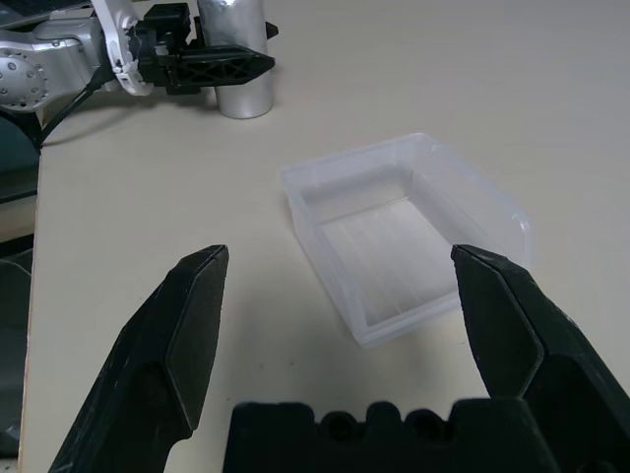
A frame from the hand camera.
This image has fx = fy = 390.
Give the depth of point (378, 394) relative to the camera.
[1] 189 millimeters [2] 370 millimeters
1
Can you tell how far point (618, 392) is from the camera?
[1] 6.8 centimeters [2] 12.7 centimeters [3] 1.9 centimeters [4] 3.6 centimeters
1
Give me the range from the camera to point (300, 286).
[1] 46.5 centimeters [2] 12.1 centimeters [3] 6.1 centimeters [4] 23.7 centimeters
4
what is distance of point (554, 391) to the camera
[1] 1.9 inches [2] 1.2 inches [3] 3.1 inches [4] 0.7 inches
3
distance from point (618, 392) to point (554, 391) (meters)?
0.012 meters.
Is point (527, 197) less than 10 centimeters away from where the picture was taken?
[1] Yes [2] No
2
